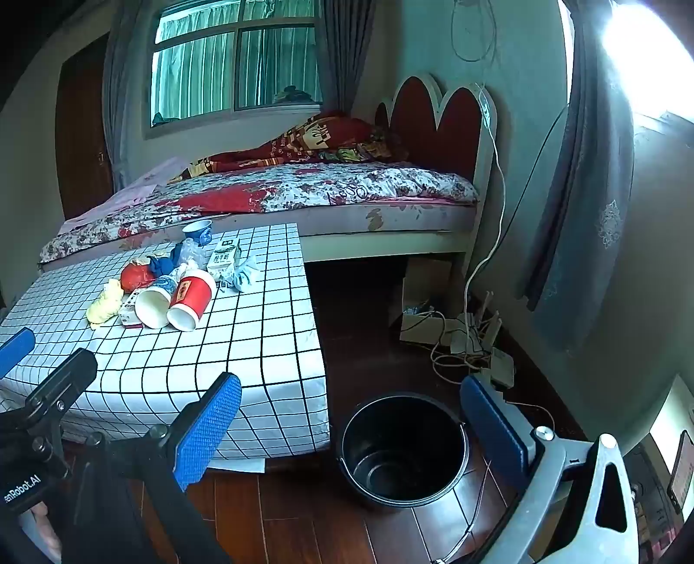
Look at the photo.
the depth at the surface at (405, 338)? 93.5 cm or so.
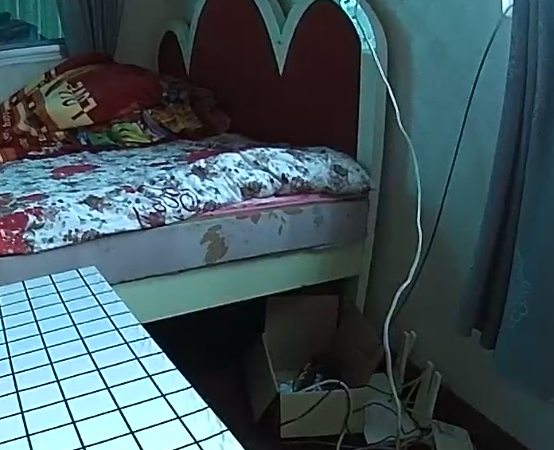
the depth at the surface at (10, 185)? 100.9 cm or so.
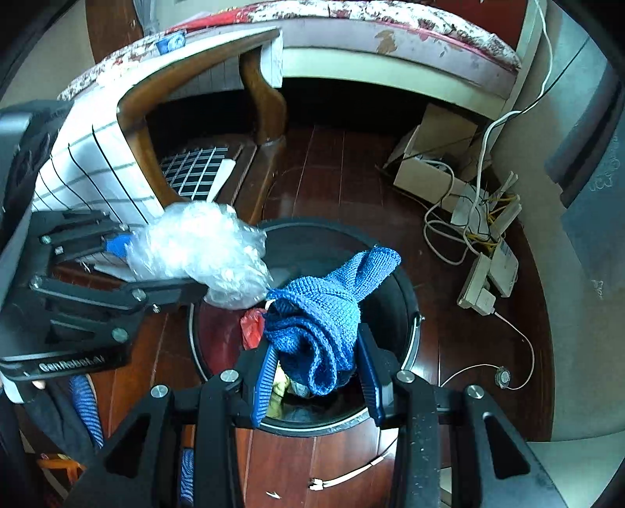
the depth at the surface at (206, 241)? 11.6 cm or so.
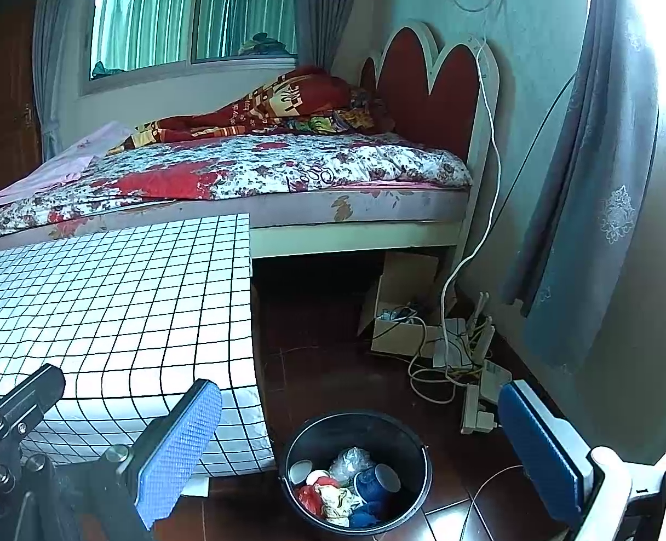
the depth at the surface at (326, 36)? 181.5 cm or so.
